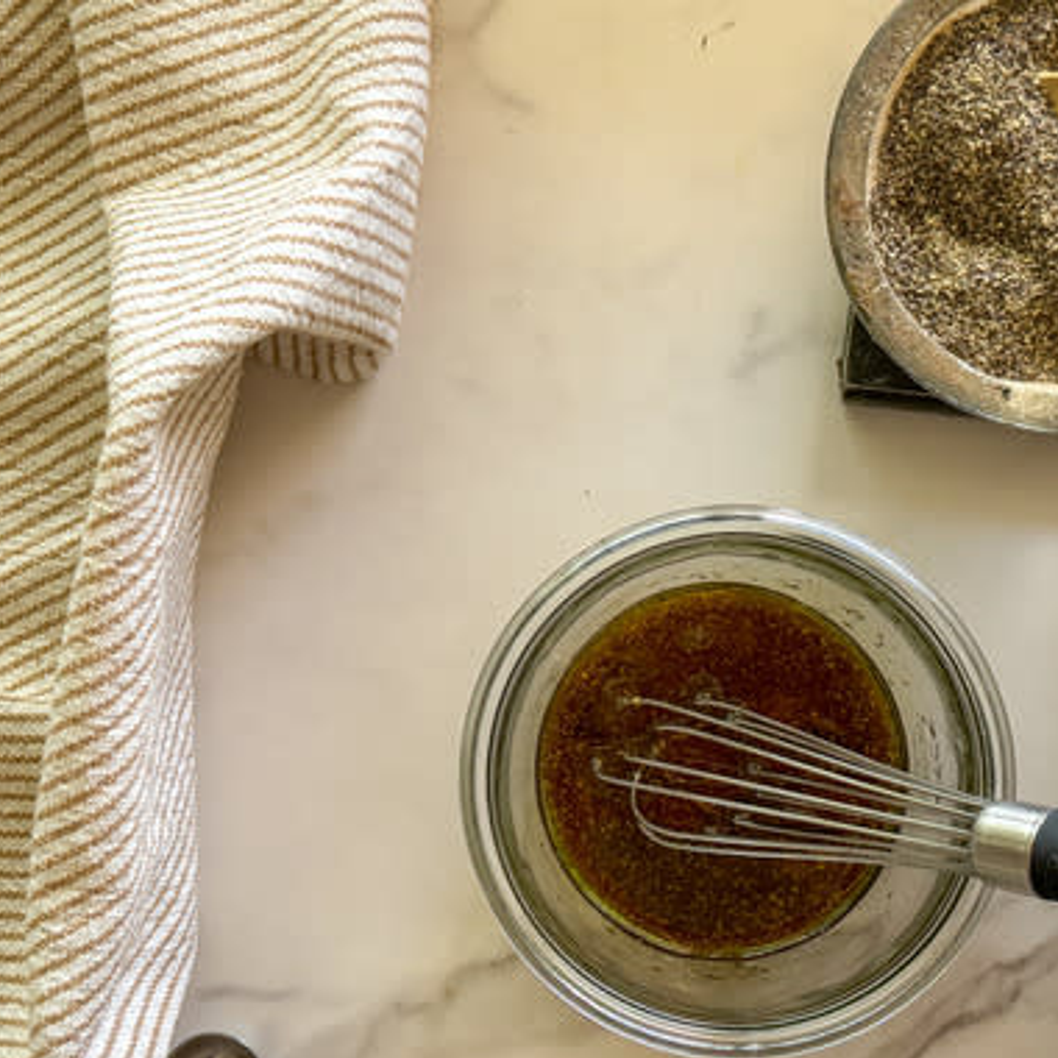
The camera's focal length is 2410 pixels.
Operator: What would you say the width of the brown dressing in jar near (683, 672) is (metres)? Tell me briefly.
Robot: Roughly 0.073 m.
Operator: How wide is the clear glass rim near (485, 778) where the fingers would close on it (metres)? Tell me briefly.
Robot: Around 0.106 m, I'd say.
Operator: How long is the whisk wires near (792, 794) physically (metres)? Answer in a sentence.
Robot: I'd put the whisk wires near (792, 794) at 0.075 m.
